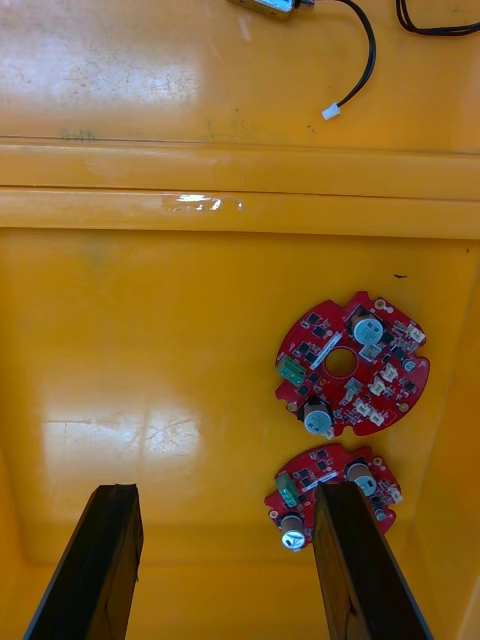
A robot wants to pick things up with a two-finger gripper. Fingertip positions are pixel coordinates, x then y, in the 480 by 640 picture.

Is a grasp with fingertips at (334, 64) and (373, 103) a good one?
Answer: Yes

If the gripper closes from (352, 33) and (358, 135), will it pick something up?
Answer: No

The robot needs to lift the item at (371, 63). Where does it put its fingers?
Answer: [[315, 62], [391, 108]]

